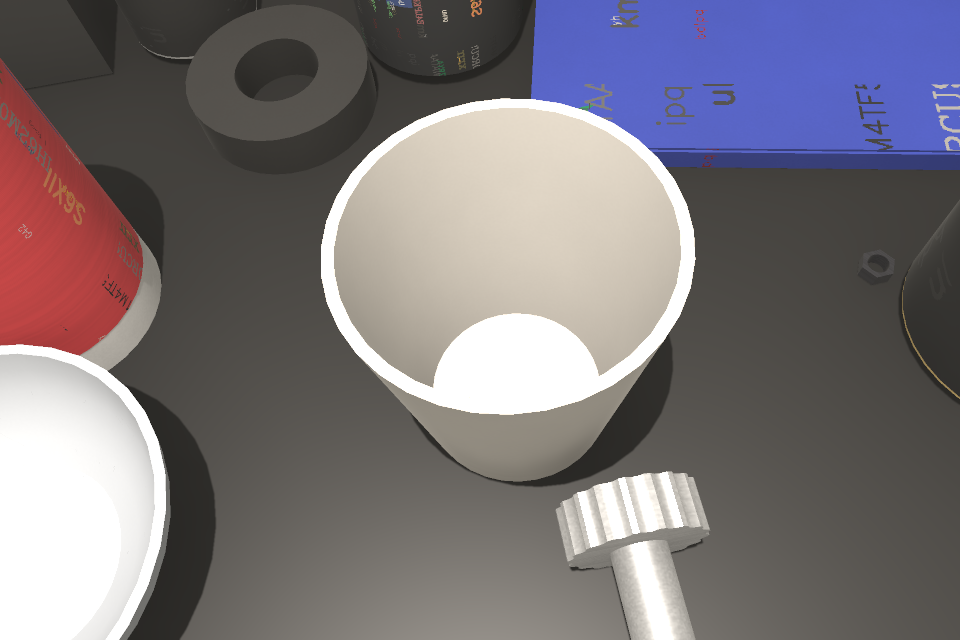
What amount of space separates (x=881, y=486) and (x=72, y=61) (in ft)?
1.093

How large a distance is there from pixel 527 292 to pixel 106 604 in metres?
0.153

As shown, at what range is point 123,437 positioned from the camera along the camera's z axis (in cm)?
24.3

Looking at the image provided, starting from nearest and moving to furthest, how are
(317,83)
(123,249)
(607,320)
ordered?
(607,320), (123,249), (317,83)

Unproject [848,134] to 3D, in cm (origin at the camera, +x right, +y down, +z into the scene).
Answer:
(12.9, -6.5, 28.7)

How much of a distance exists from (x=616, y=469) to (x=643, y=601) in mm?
50

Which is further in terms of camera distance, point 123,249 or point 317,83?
point 317,83

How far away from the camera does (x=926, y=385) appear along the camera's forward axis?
0.251m

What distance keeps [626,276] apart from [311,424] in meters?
0.111

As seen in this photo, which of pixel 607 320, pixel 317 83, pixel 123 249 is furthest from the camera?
pixel 317 83

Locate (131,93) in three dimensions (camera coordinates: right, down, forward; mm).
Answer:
(-142, -92, 333)

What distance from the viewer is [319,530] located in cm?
24.3

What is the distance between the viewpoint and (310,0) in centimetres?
35.1

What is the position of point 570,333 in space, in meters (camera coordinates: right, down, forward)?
(0.029, 0.004, 0.264)

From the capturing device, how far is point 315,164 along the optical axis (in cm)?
30.7

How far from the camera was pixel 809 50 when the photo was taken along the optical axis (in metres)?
0.306

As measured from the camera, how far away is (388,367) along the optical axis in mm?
170

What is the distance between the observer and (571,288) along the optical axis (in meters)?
0.248

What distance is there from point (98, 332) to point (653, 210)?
177 millimetres

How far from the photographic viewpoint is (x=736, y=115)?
0.294 metres

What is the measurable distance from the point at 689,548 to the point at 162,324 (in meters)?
0.187

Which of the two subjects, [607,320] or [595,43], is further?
[595,43]
